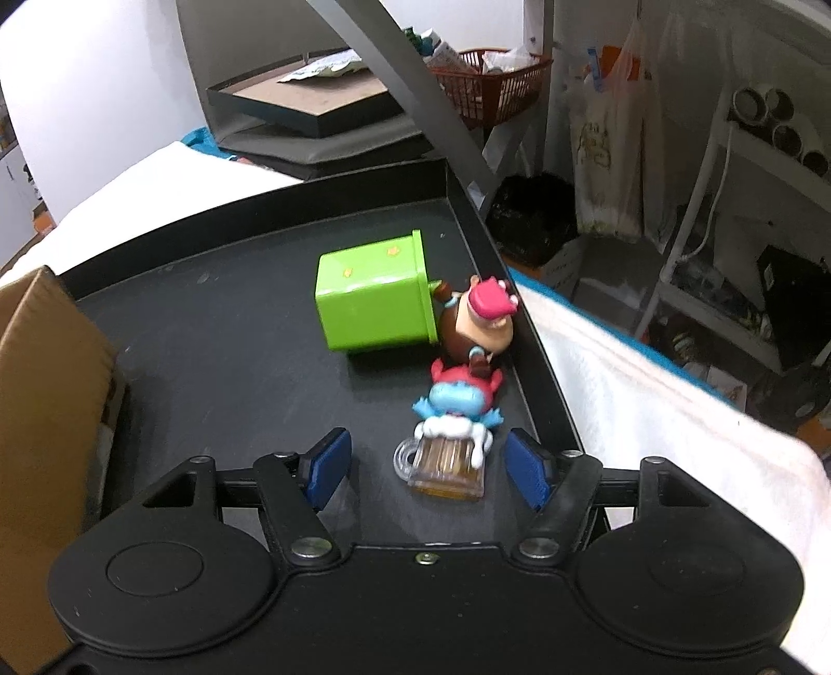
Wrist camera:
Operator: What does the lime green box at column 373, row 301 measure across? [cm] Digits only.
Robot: 5.0
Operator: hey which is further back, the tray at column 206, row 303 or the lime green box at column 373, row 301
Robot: tray
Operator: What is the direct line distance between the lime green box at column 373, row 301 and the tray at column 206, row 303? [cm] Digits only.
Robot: 14.4
